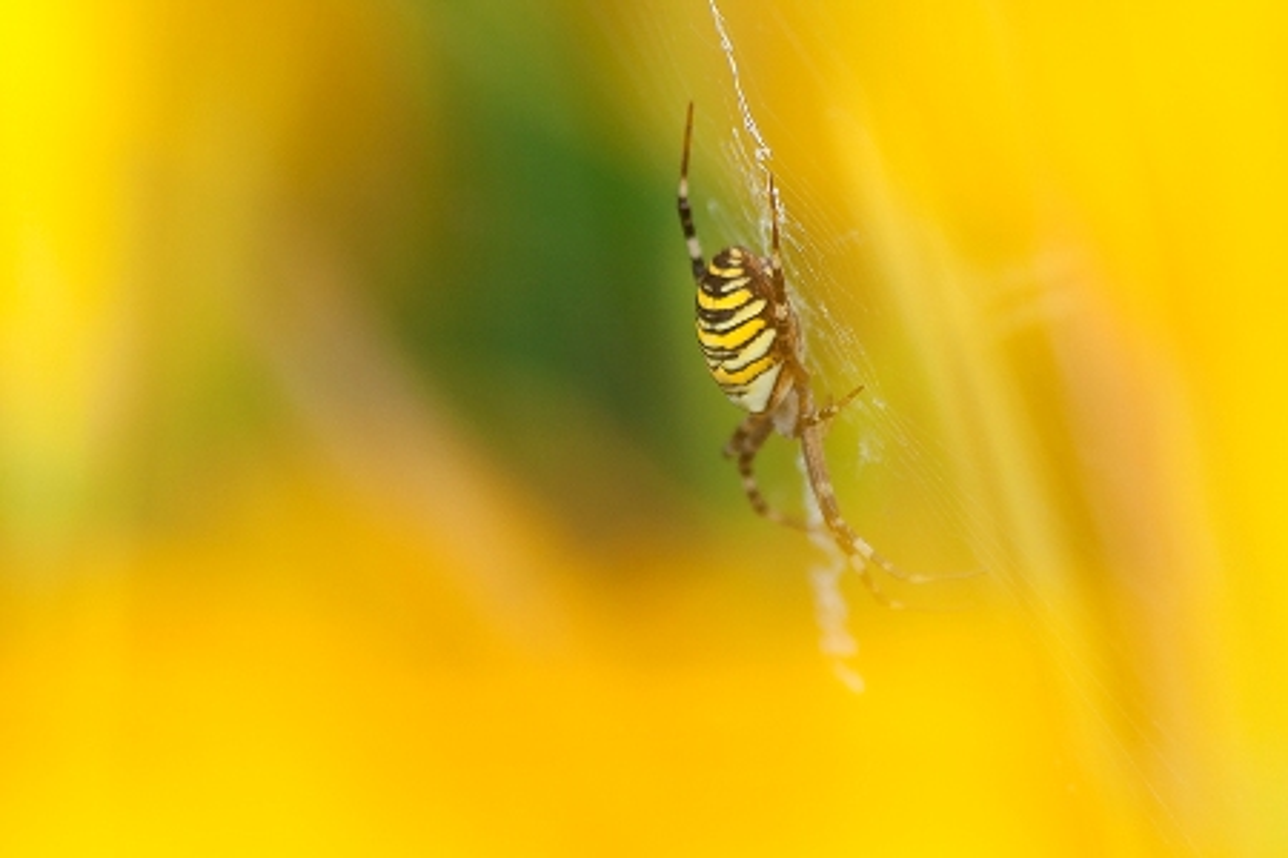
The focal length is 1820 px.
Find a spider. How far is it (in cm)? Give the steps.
Location: (765, 373)
Endpoints: (691, 104), (885, 602)
Apparent size = sqrt((885 - 691)^2 + (602 - 104)^2) = 534 px
Physical size ≈ 3.6 cm
Distance = focal length * physical size / apparent size = 1820 * 3.6 / 534 = 12.3 cm
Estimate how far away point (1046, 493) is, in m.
0.12
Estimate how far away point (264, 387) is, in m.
0.14
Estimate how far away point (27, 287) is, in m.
0.13
